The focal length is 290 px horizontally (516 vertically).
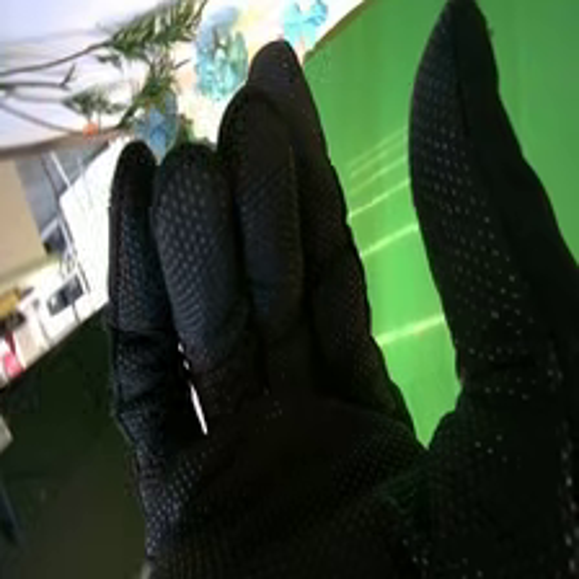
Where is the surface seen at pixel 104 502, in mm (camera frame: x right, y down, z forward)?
(-413, 267, 638)

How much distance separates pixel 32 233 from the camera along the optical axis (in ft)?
5.859

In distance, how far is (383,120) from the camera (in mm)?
847

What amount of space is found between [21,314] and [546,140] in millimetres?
1220

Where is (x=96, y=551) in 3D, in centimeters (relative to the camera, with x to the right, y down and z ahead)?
(-41.6, 31.7, 61.6)

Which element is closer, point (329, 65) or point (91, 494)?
point (91, 494)

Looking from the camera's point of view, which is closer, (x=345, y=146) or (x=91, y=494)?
(x=91, y=494)

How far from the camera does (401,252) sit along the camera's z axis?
0.877 meters

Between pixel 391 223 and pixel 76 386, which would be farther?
pixel 391 223

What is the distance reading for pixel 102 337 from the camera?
67.9 centimetres

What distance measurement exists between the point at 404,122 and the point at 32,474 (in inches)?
38.96

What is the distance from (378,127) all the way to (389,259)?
0.224 metres

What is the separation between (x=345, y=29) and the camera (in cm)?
85.1

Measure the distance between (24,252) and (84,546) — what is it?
5.486ft

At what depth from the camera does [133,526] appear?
669 mm

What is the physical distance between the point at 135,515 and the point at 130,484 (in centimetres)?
4.2

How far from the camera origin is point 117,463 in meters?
0.665

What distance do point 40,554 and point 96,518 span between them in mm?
92

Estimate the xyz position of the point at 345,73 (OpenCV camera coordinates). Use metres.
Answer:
(0.158, -0.359, 0.870)

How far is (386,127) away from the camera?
847 millimetres

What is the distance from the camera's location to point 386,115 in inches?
33.15
